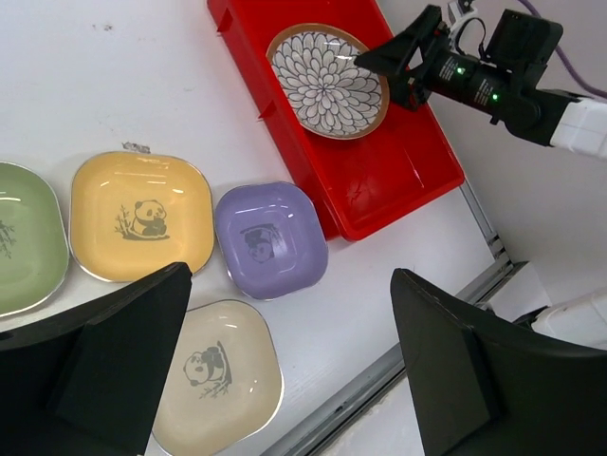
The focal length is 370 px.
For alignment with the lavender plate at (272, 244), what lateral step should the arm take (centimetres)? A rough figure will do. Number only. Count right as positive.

-4

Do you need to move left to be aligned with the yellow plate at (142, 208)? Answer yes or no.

yes

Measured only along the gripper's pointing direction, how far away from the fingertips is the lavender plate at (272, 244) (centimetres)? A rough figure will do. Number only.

22

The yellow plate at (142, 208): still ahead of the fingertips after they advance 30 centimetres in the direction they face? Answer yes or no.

no

